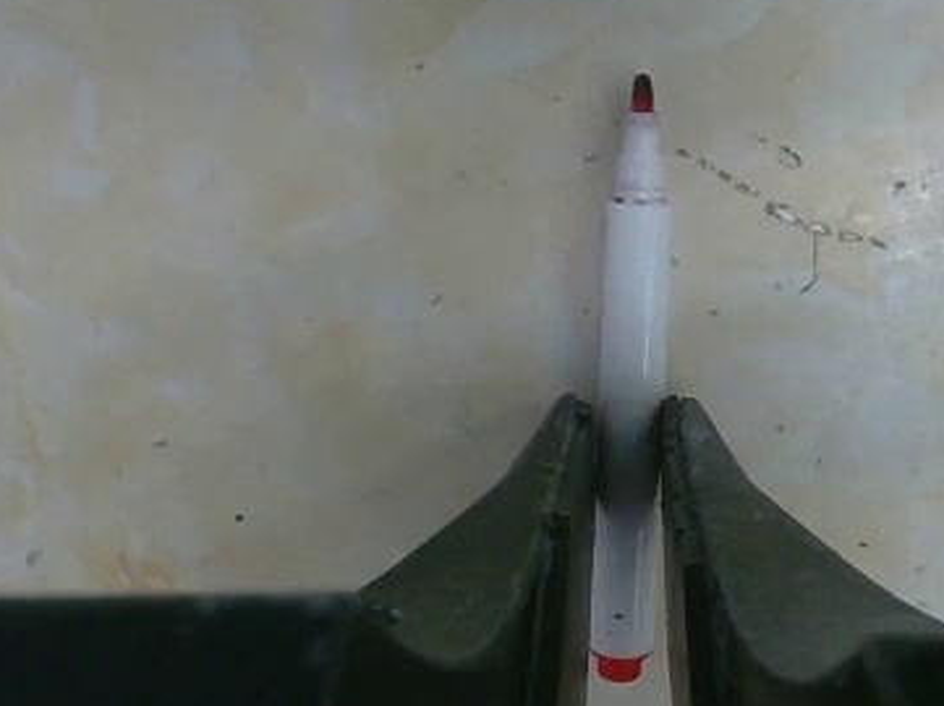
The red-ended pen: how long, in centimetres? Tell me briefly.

Around 9 centimeters long.

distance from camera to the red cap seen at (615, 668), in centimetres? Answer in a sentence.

The depth is 15 centimeters.

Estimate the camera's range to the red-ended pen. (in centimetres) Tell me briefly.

Roughly 14 centimeters from the viewpoint.

